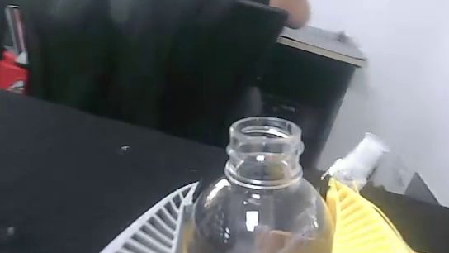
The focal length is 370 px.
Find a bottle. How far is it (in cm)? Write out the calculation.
Position in the image: (259, 232)
Opposite edges: (191, 221), (331, 221)
Span in pixels = 331 - 191 = 140 px
Physical span ≈ 4.0 cm
Distance from the camera = focal length · physical span / span in pixels = 370 · 4.0 / 140 = 10.6 cm
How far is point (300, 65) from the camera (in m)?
1.458
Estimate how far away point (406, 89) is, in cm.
144.9
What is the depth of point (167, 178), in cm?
40.2
